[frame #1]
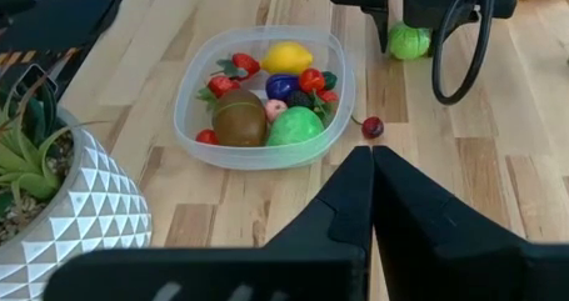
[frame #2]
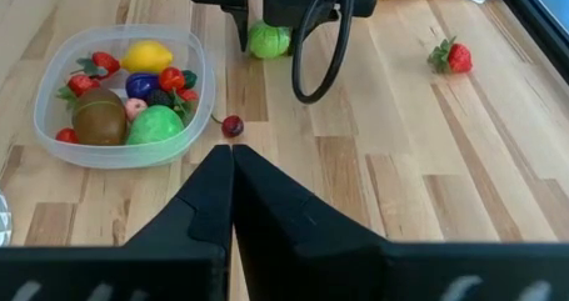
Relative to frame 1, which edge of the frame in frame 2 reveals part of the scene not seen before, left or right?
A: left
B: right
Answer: B: right
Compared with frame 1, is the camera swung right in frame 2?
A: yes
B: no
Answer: A: yes
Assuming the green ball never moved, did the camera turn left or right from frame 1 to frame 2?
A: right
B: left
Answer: A: right
